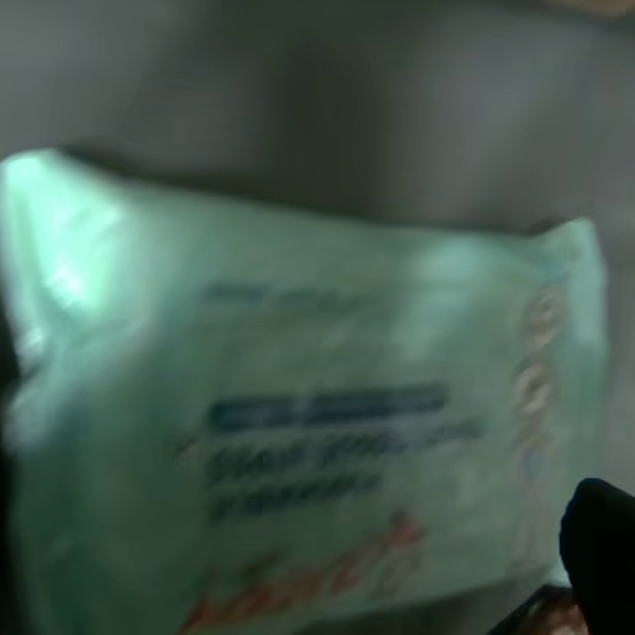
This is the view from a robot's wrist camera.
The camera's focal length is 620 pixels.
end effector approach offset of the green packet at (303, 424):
1.1 centimetres.
